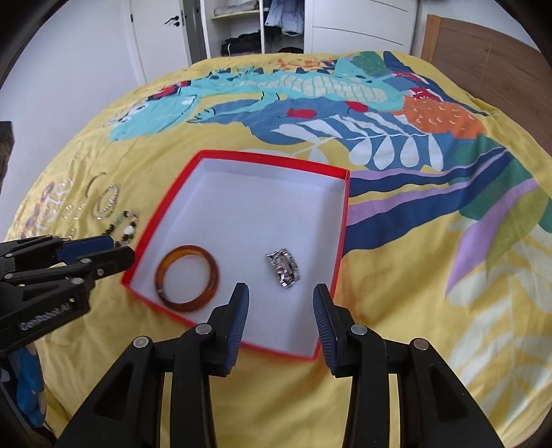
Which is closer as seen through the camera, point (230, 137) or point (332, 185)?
point (332, 185)

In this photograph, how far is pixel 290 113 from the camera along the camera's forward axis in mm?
386

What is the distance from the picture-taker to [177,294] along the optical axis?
19.8cm

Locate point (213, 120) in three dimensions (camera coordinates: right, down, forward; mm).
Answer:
(-142, -242, 385)

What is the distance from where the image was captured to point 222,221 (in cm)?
24.5

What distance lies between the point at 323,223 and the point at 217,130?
27.9 cm

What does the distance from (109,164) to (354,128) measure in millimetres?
523

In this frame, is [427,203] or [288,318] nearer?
[288,318]

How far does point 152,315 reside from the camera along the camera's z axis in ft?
0.596

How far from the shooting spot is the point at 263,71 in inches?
23.97

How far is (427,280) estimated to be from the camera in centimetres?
17.3

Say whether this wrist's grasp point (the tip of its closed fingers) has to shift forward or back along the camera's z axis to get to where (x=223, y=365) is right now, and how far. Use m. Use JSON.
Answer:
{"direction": "back", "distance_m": 0.069}

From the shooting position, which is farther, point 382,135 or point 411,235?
point 382,135

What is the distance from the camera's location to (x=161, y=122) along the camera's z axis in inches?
16.45

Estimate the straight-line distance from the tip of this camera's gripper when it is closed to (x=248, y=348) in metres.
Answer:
0.079

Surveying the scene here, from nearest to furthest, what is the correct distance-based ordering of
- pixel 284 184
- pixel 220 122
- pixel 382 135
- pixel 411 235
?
pixel 411 235, pixel 284 184, pixel 382 135, pixel 220 122

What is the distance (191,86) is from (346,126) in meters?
0.580

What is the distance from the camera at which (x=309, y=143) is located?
0.312 meters

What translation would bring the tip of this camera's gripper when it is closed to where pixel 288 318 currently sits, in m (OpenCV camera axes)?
(0.006, 0.040, 0.057)

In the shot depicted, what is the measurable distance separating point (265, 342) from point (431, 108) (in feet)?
1.900

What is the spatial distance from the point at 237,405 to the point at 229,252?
0.155 metres

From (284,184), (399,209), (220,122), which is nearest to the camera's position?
(399,209)

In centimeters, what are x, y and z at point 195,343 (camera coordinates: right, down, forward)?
(-3.0, 3.8, 6.5)

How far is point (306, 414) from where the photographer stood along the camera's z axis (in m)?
0.133

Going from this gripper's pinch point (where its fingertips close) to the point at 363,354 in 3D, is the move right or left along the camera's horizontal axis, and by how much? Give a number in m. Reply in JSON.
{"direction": "right", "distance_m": 0.026}

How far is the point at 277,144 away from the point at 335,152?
0.091 metres

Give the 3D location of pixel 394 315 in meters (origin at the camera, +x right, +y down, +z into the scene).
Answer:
(0.098, 0.070, 0.157)
